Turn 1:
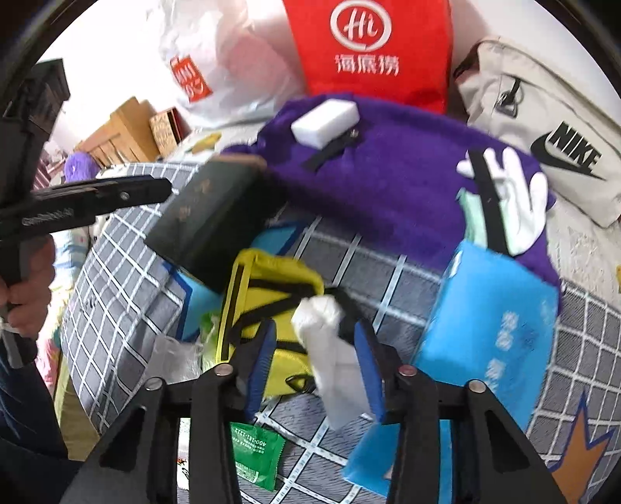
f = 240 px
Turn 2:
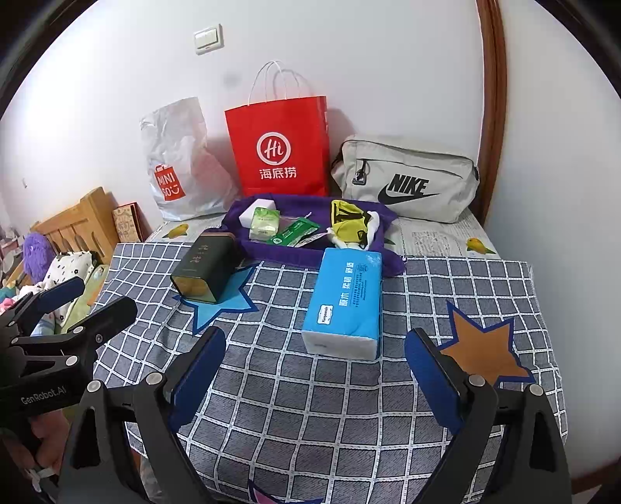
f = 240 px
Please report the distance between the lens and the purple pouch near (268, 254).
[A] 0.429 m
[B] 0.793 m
A
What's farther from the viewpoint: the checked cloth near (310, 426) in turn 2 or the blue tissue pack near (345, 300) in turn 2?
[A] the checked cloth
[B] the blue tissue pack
B
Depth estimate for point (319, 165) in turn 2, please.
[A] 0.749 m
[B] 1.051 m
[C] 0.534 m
C
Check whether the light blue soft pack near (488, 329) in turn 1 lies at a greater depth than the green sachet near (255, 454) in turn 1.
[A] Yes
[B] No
B
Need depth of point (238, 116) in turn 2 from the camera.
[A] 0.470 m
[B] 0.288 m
A
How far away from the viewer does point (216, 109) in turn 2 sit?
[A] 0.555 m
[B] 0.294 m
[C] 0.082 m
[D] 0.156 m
A
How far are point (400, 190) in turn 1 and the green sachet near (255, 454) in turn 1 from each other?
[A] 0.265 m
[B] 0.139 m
A
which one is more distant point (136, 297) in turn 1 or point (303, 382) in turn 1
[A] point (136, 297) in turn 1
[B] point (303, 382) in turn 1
A
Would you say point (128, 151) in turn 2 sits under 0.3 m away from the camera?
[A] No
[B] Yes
A
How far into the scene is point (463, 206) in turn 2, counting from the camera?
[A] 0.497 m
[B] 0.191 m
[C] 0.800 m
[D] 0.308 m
A
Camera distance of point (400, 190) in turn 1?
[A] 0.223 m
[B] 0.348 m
A
